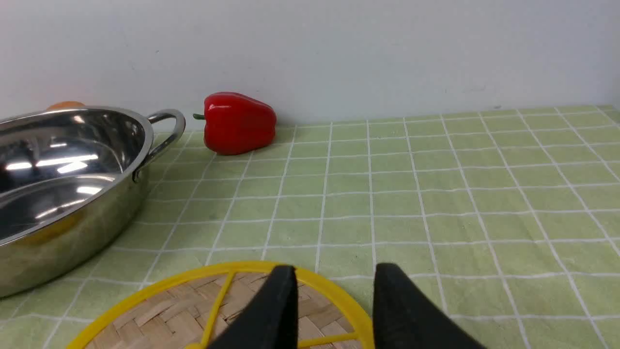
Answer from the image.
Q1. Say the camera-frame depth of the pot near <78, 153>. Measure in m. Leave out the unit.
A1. 0.478

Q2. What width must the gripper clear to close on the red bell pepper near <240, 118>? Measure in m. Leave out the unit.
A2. 0.085

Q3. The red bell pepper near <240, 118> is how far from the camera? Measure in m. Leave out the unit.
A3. 0.489

